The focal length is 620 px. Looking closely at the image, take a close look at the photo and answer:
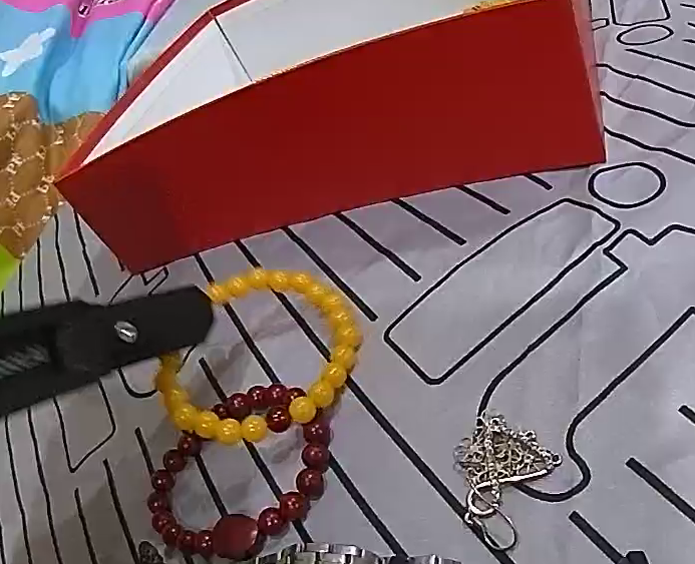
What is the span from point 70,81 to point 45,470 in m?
0.425

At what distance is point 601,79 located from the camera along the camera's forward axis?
238 millimetres

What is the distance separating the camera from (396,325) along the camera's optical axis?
19.0cm

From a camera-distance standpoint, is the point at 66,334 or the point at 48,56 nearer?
the point at 66,334

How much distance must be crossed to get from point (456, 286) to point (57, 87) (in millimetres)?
518

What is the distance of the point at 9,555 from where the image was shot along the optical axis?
8.69 inches

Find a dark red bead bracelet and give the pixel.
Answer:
(240, 479)

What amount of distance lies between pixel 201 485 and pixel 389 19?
0.946 feet

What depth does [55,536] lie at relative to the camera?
0.211 meters

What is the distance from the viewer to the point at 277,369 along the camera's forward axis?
20.3 cm

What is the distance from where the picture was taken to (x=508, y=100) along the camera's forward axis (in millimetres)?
192

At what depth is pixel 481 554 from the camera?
0.130 m

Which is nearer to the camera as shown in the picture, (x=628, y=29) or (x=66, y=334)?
(x=66, y=334)

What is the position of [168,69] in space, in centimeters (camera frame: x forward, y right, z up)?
(34.3, -10.9, 12.7)

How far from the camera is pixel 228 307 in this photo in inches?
9.43

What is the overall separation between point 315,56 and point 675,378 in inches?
12.69

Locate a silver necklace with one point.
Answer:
[500,460]

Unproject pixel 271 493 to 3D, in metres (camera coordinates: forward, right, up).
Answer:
(0.172, -0.024, -0.059)

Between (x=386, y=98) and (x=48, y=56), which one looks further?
(x=48, y=56)
